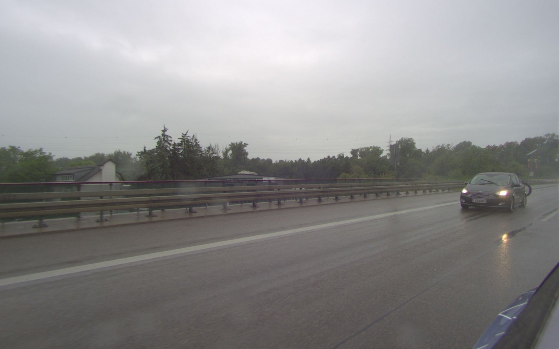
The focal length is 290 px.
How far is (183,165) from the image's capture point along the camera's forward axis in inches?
2500

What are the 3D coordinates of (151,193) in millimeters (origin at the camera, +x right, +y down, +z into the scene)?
(-3831, 667, 8939)

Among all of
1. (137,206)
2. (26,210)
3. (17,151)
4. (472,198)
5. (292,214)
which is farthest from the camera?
(17,151)

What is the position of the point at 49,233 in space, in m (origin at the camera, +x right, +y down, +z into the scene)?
(-5.26, 1.39, 6.71)

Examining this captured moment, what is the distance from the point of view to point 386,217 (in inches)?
377

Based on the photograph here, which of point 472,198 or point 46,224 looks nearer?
point 46,224

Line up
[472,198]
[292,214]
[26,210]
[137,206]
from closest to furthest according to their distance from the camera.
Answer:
[26,210] < [137,206] < [292,214] < [472,198]

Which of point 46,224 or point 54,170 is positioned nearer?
point 46,224

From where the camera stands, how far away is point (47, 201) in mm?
7085

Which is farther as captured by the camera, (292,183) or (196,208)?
(292,183)

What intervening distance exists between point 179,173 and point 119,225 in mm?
57315

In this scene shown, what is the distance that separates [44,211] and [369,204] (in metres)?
11.6

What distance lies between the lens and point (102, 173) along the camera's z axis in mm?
55226

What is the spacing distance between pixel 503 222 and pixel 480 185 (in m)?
3.52

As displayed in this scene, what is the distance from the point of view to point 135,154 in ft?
164

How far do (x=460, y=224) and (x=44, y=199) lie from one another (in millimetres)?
11630

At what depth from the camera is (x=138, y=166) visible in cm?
4792

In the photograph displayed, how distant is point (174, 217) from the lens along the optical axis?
8.64m

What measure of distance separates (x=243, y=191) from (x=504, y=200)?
10.4 meters

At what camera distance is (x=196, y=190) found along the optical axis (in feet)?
32.5

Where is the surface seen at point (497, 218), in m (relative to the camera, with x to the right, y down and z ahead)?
(7.27, 1.51, 9.48)

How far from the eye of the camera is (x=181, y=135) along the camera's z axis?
6515cm

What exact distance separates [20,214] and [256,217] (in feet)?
19.0
